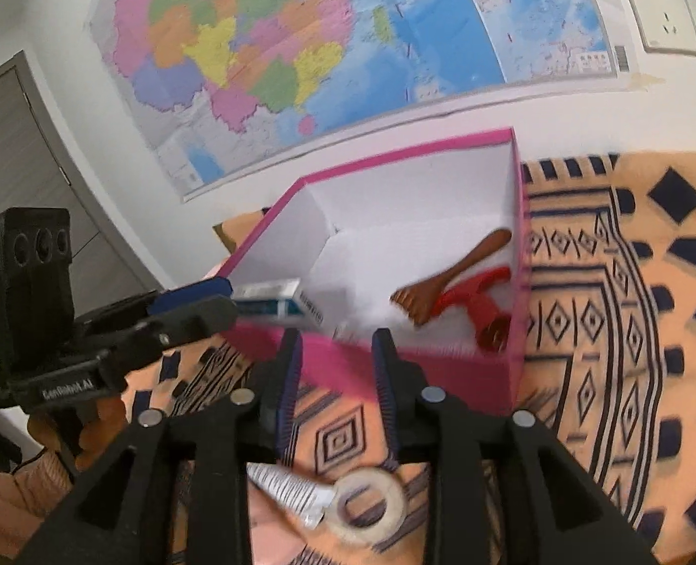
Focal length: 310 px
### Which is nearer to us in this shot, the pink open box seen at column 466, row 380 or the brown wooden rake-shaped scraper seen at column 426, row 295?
That would be the pink open box.

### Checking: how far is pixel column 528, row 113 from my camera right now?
Looks like 248 mm.

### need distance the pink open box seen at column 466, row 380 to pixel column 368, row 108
approx 330 mm

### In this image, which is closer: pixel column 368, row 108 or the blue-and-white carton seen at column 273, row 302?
Looks like the blue-and-white carton seen at column 273, row 302.

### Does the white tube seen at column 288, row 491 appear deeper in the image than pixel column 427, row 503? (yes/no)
Yes.

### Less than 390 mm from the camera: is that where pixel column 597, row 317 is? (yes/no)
Yes.

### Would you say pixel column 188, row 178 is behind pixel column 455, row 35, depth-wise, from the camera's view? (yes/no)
Yes.

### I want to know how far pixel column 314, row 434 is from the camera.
Its depth is about 245 mm.

